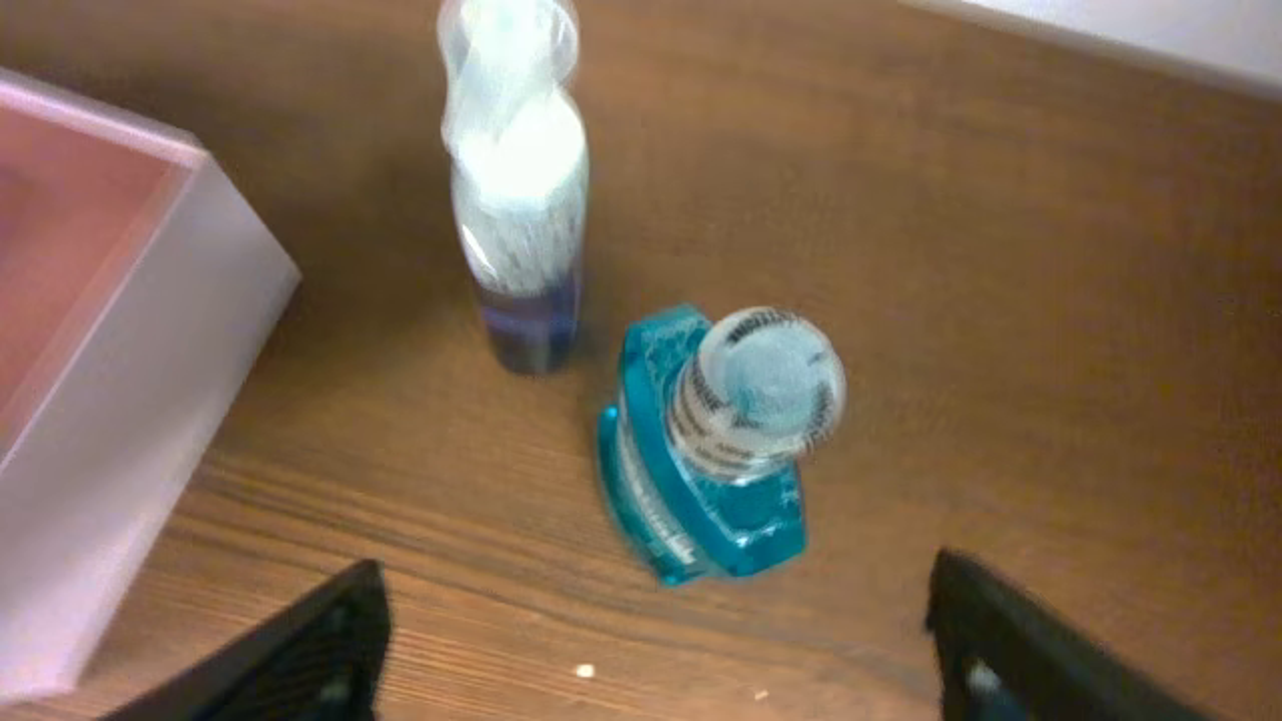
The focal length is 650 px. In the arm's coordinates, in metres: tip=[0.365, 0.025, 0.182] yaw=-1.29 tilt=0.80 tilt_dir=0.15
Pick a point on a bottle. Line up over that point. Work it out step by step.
Bottle: pixel (732, 387)
Going straight down, the gripper lands at: (574, 603)
Error right in the picture ≈ 0.022 m
Error up in the picture ≈ 0.040 m
Picture right, in the arm's axes = (cos(yaw), sin(yaw)) = (cos(-1.29), sin(-1.29)) = (0.277, -0.961)
Picture up, in the arm's axes = (-sin(yaw), cos(yaw)) = (0.961, 0.277)
Move = error right * picture right + error up * picture up = 0.022 * (0.277, -0.961) + 0.040 * (0.961, 0.277) = (0.045, -0.010) m
Target = tip + move = (0.365, 0.025) + (0.045, -0.010) = (0.410, 0.015) m
Length of the move = sqrt(0.045^2 + (-0.010)^2) = 0.046 m
Lined up before moving (within 0.02 m)? 0.046 >= 0.02, so no
